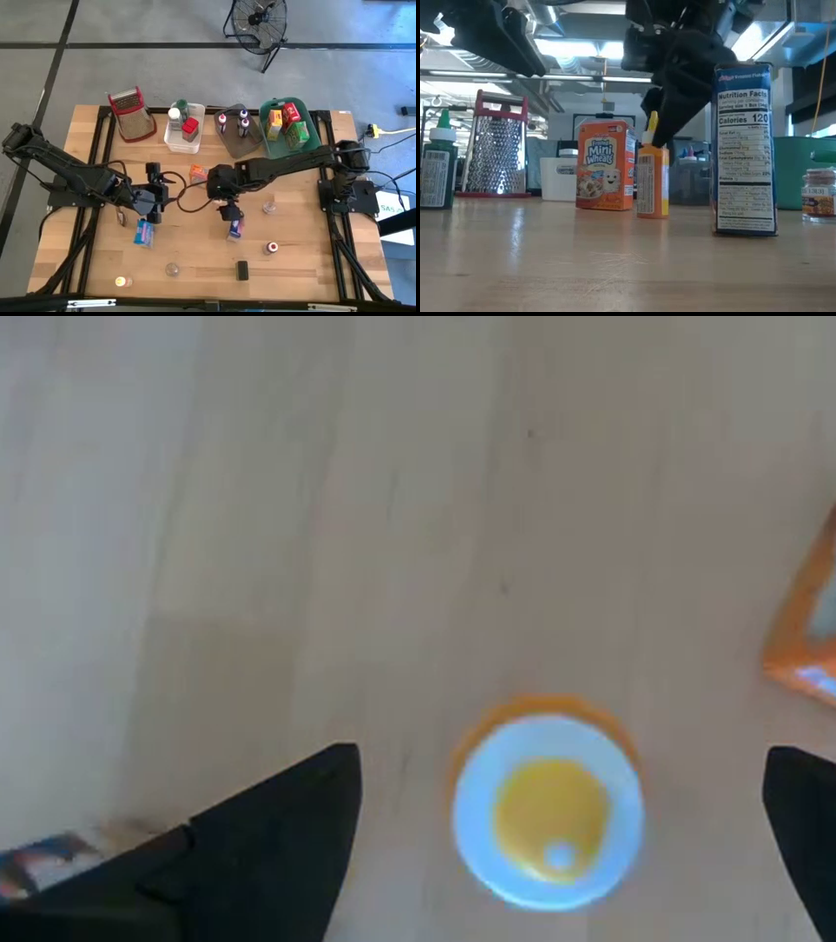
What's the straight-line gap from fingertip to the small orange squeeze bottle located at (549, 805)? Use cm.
2.7 centimeters.
